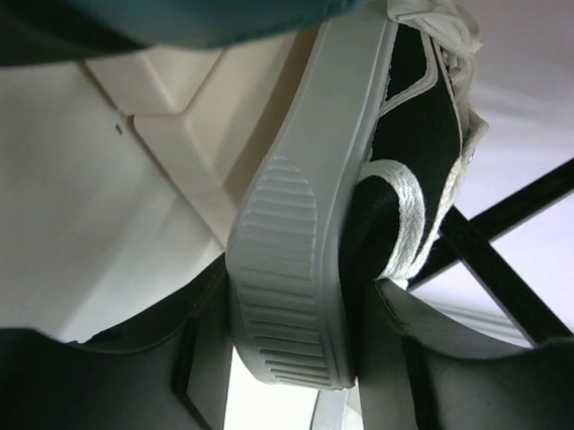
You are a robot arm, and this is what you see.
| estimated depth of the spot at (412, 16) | 15 cm |
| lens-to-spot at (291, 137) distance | 12 cm |
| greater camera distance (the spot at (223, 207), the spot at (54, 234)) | The spot at (223, 207) |
